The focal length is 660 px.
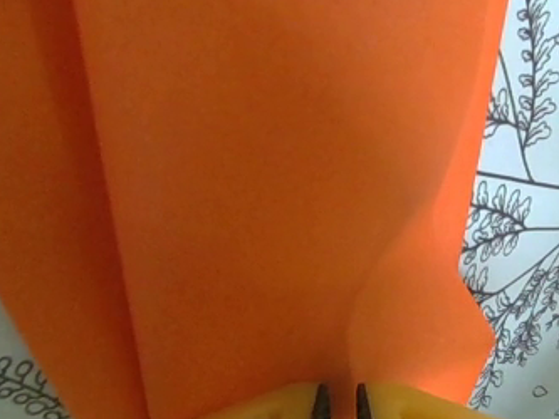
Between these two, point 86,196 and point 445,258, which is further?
point 445,258

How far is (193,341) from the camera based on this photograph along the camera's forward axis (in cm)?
7.7

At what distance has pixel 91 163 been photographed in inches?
2.47

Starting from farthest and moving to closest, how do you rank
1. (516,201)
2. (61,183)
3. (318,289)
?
(516,201)
(318,289)
(61,183)

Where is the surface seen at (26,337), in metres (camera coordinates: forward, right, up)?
(0.067, -0.025, -0.013)

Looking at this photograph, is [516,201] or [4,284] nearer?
[4,284]

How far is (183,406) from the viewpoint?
8.0 centimetres

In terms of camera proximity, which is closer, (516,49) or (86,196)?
(86,196)

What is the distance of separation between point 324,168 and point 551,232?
0.185ft

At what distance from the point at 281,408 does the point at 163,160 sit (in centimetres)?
3.6

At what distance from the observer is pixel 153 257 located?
7.0 cm

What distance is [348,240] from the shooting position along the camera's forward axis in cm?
8.2

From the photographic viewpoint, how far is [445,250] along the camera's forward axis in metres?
0.095

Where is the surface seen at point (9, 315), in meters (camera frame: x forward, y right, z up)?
(0.065, -0.026, -0.010)

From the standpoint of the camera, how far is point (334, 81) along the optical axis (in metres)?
0.071

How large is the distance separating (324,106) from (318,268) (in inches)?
0.83

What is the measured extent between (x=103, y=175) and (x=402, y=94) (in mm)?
35

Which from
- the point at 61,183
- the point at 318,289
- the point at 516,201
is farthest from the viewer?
the point at 516,201

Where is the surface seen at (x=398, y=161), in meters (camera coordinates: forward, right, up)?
(0.081, 0.015, 0.006)

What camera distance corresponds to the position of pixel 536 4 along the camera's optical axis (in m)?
0.088

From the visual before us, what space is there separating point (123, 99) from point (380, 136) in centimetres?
3.1

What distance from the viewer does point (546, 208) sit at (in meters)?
0.108
